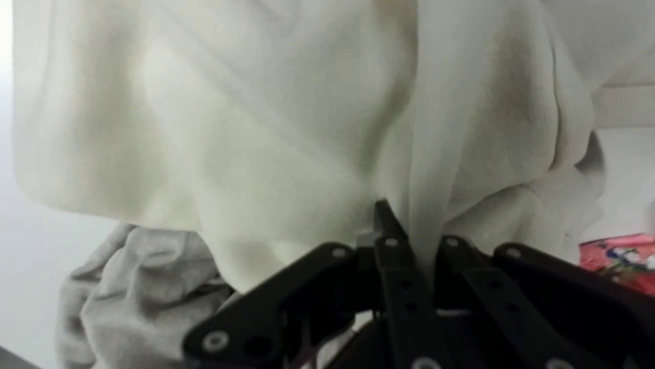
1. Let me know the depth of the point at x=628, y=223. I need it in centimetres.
Approximately 36.9 centimetres.
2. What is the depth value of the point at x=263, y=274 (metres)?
Approximately 0.193 metres.
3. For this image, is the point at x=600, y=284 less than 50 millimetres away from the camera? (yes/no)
No.
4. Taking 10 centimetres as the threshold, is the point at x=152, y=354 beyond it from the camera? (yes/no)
Yes.
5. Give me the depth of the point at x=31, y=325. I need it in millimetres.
Approximately 548 millimetres.
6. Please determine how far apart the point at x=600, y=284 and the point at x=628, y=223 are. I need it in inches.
Approximately 13.5 inches.
